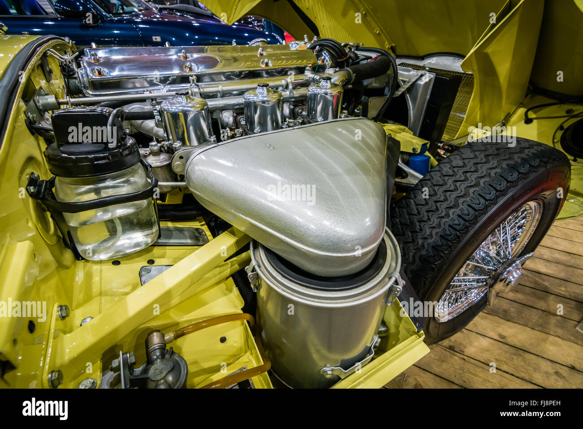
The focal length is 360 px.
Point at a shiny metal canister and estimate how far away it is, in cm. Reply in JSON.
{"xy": [320, 318], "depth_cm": 45.8}
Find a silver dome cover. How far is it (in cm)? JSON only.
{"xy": [301, 191], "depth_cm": 45.7}
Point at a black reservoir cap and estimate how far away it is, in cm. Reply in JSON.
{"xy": [89, 143], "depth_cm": 49.2}
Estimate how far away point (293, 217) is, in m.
0.437
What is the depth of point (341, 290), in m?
0.453
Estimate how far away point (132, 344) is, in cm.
57.9
